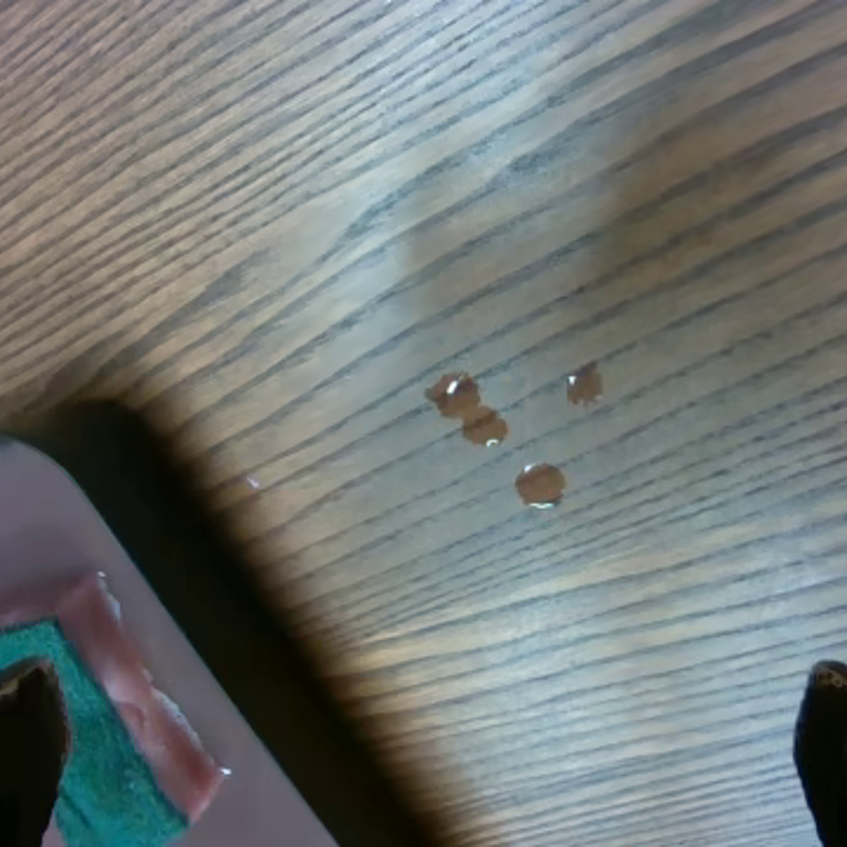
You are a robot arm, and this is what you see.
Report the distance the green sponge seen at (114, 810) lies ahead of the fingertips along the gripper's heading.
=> 0.102 meters
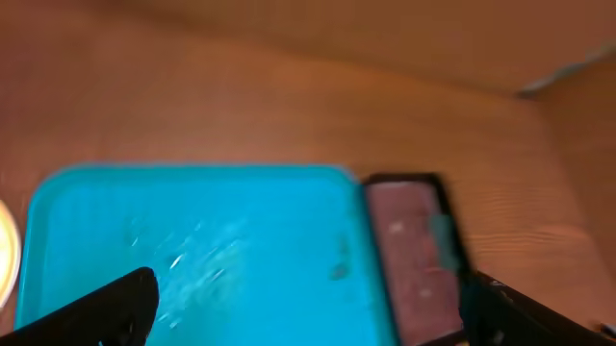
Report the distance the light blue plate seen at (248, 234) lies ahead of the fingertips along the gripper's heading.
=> 0.258 meters
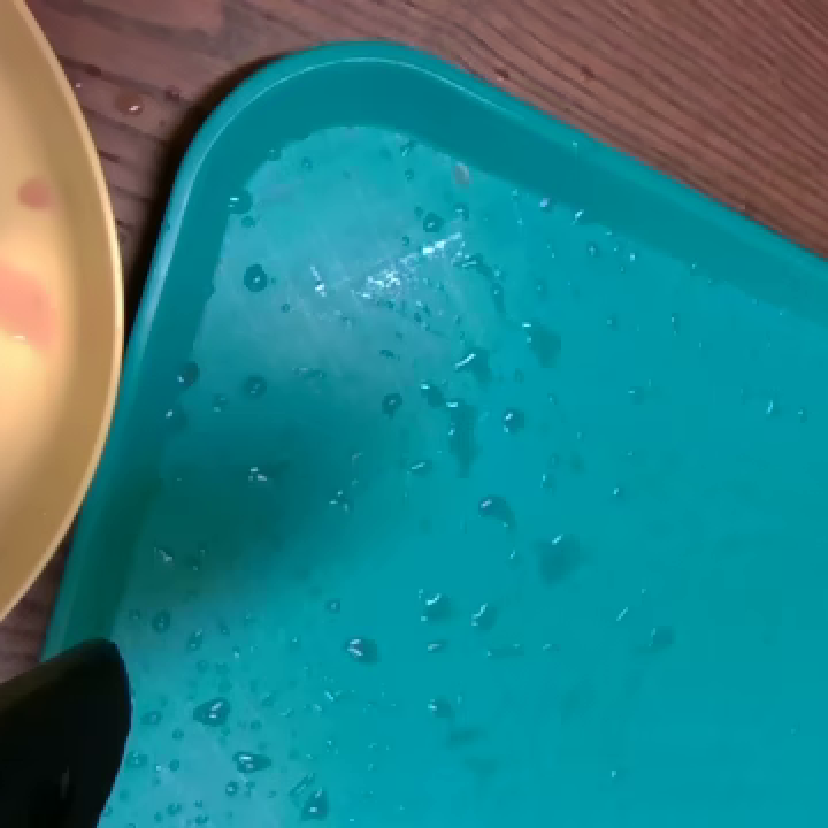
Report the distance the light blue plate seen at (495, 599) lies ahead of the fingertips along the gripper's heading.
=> 0.107 meters
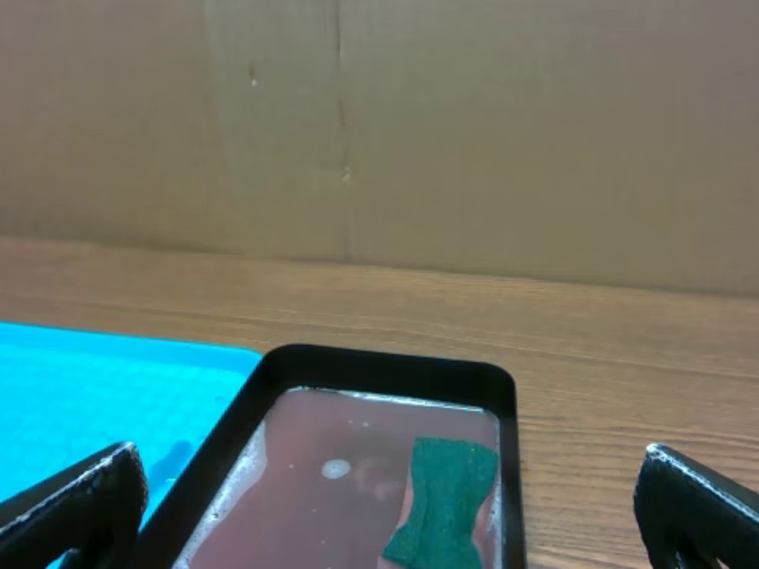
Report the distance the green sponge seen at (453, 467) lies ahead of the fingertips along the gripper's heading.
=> 0.186 meters
